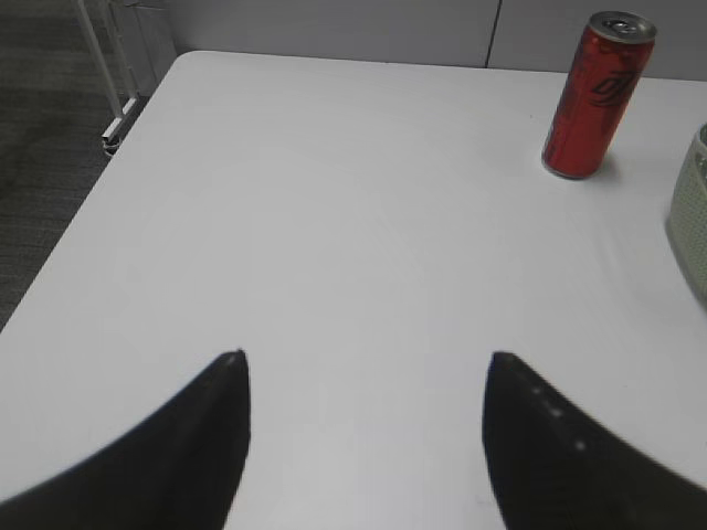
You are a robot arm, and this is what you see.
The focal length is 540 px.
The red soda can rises 148 mm from the table.
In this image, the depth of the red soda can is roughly 434 mm.
